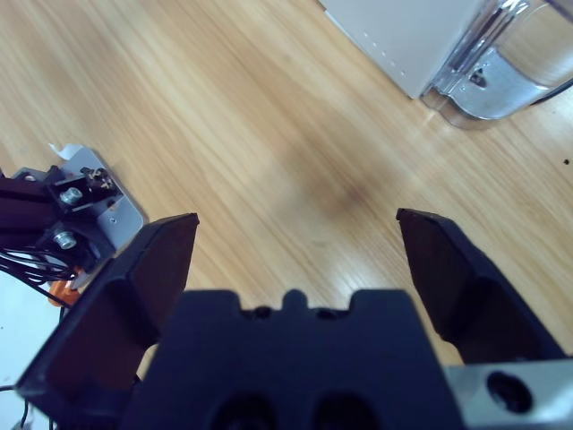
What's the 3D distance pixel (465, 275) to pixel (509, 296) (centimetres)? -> Approximately 1.1 cm.
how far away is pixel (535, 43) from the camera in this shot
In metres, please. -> Approximately 0.137 m.
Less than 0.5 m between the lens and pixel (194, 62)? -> Yes.
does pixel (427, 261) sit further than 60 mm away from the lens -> Yes.
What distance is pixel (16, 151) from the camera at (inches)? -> Approximately 11.4 in.
